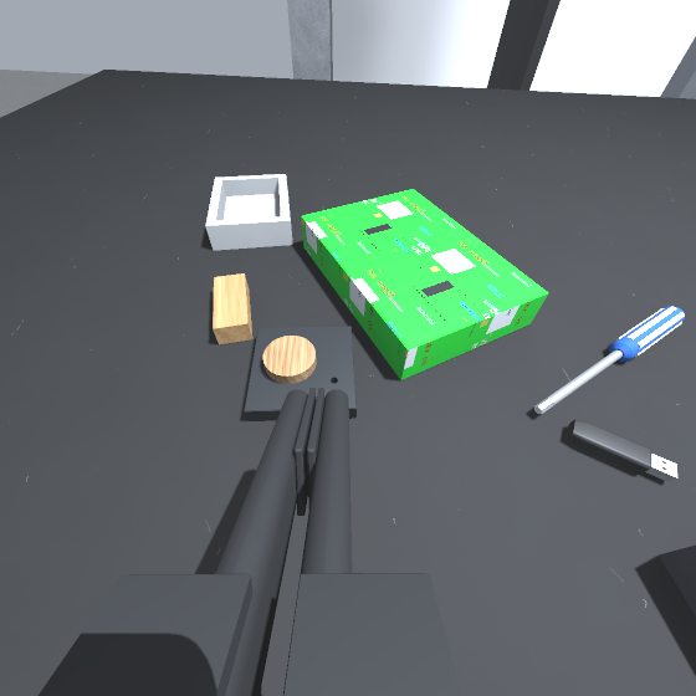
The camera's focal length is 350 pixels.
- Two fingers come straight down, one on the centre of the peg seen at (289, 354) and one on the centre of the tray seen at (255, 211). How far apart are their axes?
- 18 centimeters
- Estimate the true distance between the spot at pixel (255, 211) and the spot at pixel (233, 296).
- 12 centimeters
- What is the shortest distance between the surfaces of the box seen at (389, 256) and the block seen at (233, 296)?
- 6 centimeters
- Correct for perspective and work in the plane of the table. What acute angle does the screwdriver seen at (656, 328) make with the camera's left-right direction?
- 32 degrees
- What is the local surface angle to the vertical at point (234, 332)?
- 1 degree
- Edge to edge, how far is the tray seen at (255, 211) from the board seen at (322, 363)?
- 10 centimeters
